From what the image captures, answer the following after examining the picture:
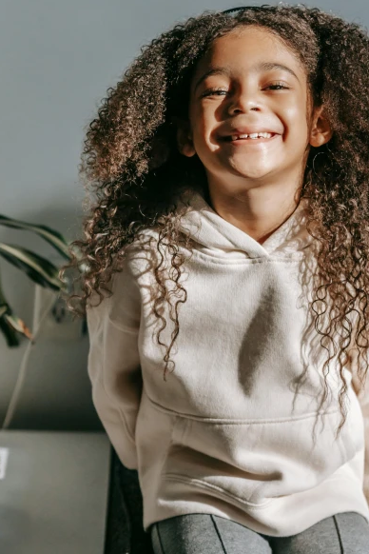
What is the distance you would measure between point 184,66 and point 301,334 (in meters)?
0.31

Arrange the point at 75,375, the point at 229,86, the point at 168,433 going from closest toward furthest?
1. the point at 229,86
2. the point at 168,433
3. the point at 75,375

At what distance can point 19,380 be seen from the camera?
3.70 feet

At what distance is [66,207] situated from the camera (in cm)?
108

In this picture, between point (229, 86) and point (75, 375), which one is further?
point (75, 375)

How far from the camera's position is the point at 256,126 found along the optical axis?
2.13ft

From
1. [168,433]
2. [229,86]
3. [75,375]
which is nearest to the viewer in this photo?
[229,86]

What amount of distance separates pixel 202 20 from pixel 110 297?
32cm

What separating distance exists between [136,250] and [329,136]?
242mm

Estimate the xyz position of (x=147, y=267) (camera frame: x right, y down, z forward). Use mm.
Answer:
(-41, -10, 747)

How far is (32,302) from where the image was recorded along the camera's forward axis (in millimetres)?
1141

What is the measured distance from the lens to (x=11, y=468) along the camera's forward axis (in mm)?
1036

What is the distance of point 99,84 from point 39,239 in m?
0.27

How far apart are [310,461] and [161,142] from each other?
39cm

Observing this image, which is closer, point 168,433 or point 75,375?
point 168,433

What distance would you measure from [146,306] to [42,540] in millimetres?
379

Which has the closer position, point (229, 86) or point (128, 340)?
point (229, 86)

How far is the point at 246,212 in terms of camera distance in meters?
0.73

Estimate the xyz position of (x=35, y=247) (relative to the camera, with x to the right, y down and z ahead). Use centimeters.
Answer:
(-25, -5, 112)

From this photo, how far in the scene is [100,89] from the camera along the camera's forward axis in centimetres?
102

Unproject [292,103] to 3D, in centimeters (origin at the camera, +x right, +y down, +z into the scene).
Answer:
(11, -17, 67)

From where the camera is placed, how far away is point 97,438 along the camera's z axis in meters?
1.13

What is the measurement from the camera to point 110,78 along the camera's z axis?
1.01m
